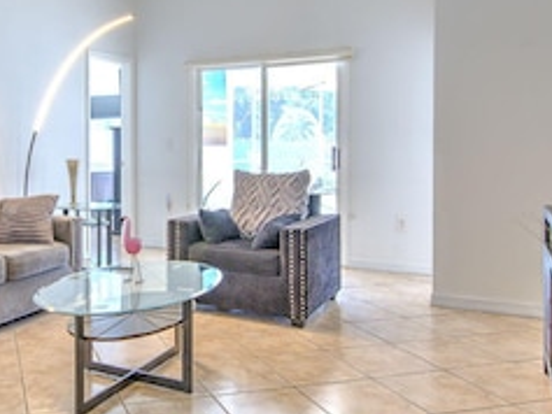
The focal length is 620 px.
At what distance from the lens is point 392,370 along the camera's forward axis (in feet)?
11.2

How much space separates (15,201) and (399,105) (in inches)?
140

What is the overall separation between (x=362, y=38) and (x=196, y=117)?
1.83 metres

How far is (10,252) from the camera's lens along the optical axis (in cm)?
373

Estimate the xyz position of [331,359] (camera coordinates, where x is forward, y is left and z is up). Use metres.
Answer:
(3.51, -0.25, -0.80)

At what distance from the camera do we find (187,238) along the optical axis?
14.2ft

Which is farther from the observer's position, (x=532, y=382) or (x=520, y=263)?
(x=520, y=263)

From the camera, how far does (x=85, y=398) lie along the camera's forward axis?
265 cm

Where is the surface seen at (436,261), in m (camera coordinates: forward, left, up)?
(4.77, -1.05, -0.37)

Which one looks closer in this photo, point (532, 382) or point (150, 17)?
point (532, 382)

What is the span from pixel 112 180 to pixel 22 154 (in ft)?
6.26

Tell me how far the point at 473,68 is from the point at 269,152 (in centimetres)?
233

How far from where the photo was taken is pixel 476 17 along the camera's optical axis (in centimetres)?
455

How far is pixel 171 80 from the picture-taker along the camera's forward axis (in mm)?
6590

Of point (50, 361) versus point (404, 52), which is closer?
point (50, 361)

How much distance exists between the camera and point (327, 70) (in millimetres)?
6170

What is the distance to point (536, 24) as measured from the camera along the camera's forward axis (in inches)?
176

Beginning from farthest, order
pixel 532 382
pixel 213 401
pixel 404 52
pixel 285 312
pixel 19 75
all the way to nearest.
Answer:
pixel 404 52, pixel 19 75, pixel 285 312, pixel 532 382, pixel 213 401

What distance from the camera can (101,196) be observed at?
6823 mm

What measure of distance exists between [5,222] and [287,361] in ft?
7.03

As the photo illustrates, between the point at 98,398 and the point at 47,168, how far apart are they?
320cm

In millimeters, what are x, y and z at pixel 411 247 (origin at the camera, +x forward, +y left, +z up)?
(6064, -1122, -347)

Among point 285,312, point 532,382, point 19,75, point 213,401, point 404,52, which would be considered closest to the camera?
point 213,401
